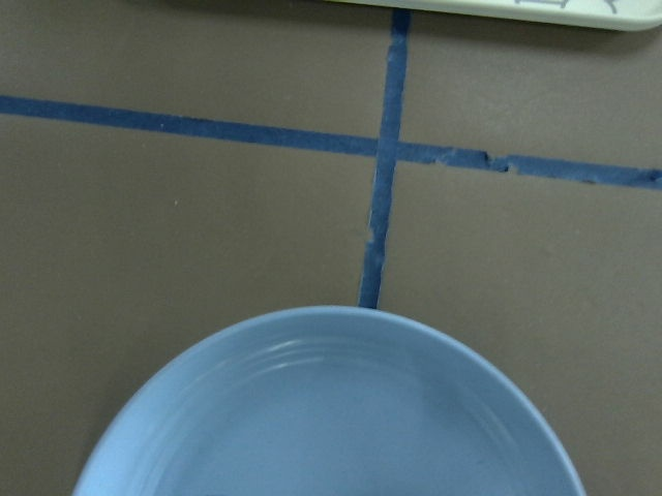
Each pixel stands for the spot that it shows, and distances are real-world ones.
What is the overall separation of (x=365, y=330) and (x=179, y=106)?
15.0cm

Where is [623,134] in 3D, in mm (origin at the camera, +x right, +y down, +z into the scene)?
(145, -56, 238)

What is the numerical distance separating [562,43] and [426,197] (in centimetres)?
11.1

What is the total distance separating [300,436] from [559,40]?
0.24 metres

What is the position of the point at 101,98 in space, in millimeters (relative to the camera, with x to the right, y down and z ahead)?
(-121, -78, 252)

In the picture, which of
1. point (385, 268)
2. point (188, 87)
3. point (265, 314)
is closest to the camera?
point (265, 314)

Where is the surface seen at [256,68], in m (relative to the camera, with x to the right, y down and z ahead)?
(-0.040, -0.094, 0.253)

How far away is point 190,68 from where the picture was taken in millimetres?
254

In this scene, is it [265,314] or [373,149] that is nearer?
[265,314]

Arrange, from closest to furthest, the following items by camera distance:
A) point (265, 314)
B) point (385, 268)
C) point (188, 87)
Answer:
1. point (265, 314)
2. point (385, 268)
3. point (188, 87)

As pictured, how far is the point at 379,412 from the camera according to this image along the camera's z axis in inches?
8.41

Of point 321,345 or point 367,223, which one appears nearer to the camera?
point 321,345

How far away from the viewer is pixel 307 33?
25.6cm

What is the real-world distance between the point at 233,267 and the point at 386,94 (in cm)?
11.8

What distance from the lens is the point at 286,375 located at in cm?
21.7

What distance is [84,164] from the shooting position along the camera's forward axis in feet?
0.80

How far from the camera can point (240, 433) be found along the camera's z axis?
8.44 inches

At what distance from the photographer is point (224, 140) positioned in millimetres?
245

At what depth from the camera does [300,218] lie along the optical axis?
0.775 feet

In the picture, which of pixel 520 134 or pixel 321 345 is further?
pixel 520 134

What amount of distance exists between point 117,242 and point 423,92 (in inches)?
6.78

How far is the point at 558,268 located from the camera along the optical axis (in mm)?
227

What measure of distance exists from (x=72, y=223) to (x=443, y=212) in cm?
18.4
